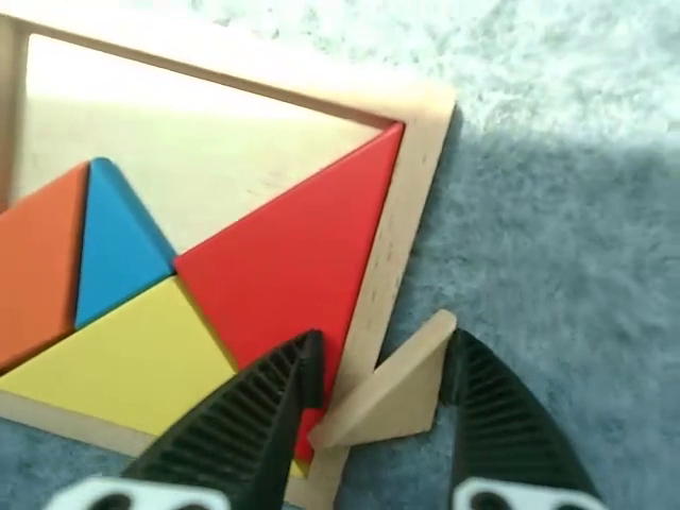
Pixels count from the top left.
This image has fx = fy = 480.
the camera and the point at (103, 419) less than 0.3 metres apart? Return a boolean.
true
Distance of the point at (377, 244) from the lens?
Looks like 12 centimetres.
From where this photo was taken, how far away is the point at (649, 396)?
13 centimetres.
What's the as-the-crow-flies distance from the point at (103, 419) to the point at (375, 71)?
They're about 12 centimetres apart.
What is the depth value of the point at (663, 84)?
The point at (663, 84) sits about 11 centimetres away.
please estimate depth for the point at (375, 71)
It's roughly 12 centimetres from the lens.
